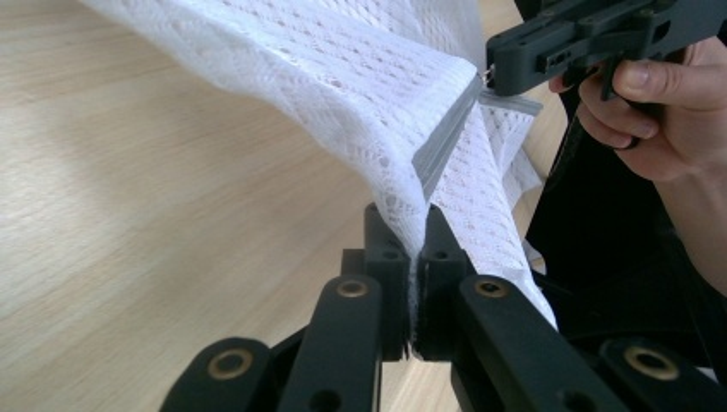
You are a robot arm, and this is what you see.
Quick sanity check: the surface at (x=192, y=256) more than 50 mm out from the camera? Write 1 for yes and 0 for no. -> 1
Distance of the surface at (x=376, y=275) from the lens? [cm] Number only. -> 7.9
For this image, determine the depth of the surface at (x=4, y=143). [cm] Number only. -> 9.1
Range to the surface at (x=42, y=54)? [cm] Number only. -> 10.2
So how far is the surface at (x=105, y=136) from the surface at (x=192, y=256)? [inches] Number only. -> 1.7
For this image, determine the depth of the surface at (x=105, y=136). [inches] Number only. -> 4.2
